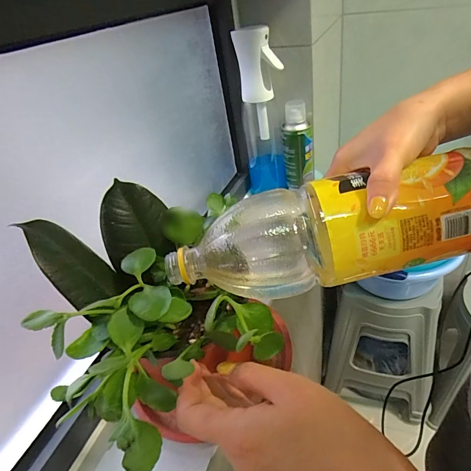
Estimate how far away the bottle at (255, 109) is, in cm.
59.2
